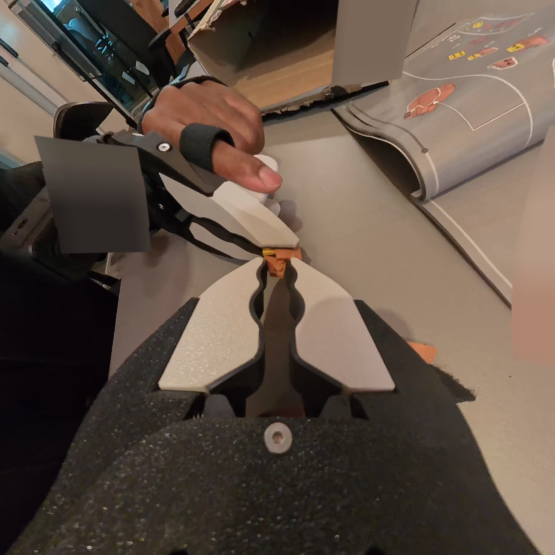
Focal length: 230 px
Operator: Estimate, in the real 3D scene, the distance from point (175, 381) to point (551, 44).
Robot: around 23.4cm
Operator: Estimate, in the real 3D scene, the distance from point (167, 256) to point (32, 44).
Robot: around 400.3cm
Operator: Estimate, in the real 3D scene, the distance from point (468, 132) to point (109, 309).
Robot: around 37.3cm
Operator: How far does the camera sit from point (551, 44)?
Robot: around 12.1cm
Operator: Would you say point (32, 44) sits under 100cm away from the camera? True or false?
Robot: false
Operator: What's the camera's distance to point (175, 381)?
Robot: around 6.4cm
